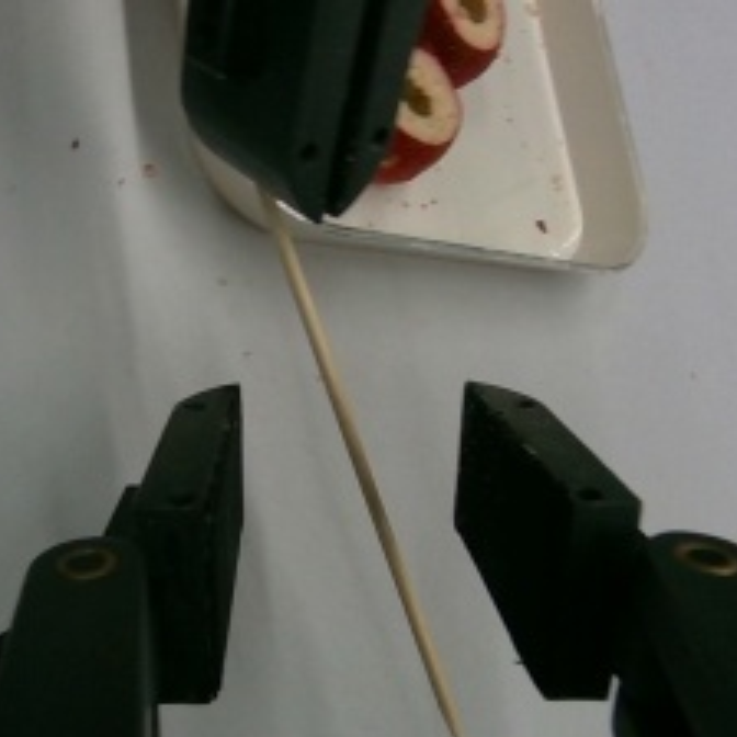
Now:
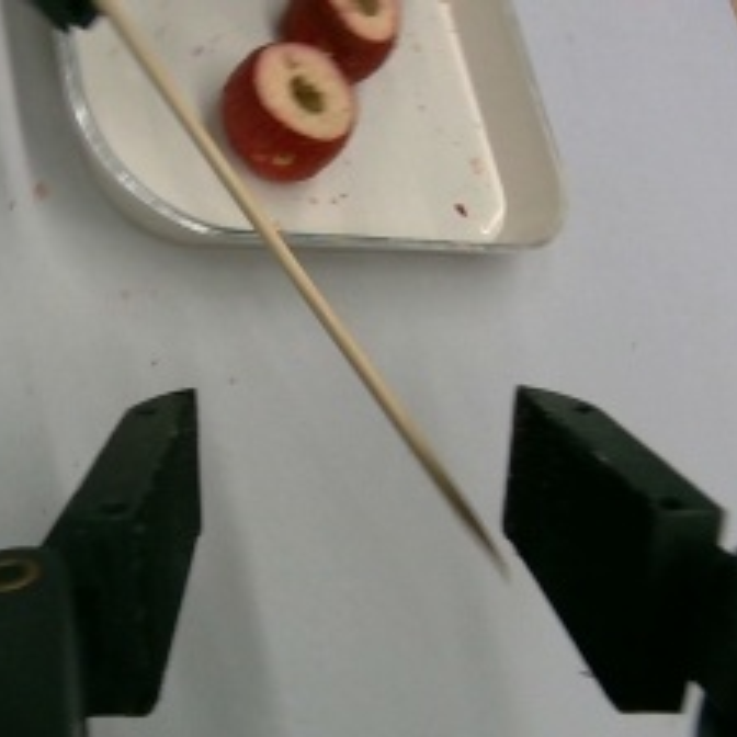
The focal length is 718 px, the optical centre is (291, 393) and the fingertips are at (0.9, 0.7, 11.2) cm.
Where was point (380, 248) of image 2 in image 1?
[464, 257]
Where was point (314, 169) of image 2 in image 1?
[414, 172]
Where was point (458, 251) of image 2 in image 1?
[543, 268]
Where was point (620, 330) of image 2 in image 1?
[679, 360]
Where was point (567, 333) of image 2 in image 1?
[630, 359]
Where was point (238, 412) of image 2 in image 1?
[322, 409]
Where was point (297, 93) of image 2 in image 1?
[407, 95]
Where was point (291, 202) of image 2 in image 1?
[384, 204]
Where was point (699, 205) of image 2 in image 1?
out of view
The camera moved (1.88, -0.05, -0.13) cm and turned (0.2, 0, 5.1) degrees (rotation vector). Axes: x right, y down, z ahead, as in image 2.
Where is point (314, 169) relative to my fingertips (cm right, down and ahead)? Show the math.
Match in image 1: (414, 172)
Lens distortion: small
Without the rotation = (414, 172) rotated by (-0.2, 0, -5.1) degrees = (394, 165)
Shift in x = 394 - 314 = 80 px
Pixels from centre = 394 - 291 = 103 px
Depth = (focal length * move right - pixels from centre * move ahead) / shift = (718 * 1.88 - 103 * (-0.13)) / 80 = (1349.84 - (-13.39)) / 80 = 1363.23 / 80 = 17.0 cm
Right of the camera = (x - centre x) * depth / focal length = (314 - 291) * 17.0 / 718 = 0.5 cm
Down from the camera = (y - centre y) * depth / focal length = (169 - 393) * 17.0 / 718 = -5.3 cm
Offset = (right, down, depth) - fingertips = (0.5, -5.3, 17.0) - (0.9, 0.7, 11.2) = (-0.4, -6.0, 5.8) cm
Between the fingers? no
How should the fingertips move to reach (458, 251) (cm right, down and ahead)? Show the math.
Match in image 1: (543, 268)
Lens distortion: small
Without the rotation = (543, 268) rotated by (-0.2, 0, -5.1) degrees = (531, 249)
Shift in x = 531 - 458 = 73 px
Pixels from centre = 531 - 291 = 240 px
Depth = (focal length * move right - pixels from centre * move ahead) / shift = (718 * 1.88 - 240 * (-0.13)) / 73 = (1349.84 - (-31.2)) / 73 = 1381.04 / 73 = 18.9 cm
Right of the camera = (x - centre x) * depth / focal length = (458 - 291) * 18.9 / 718 = 4.4 cm
Down from the camera = (y - centre y) * depth / focal length = (251 - 393) * 18.9 / 718 = -3.7 cm
Offset = (right, down, depth) - fingertips = (4.4, -3.7, 18.9) - (0.9, 0.7, 11.2) = (3.5, -4.4, 7.7) cm
Between the fingers? no
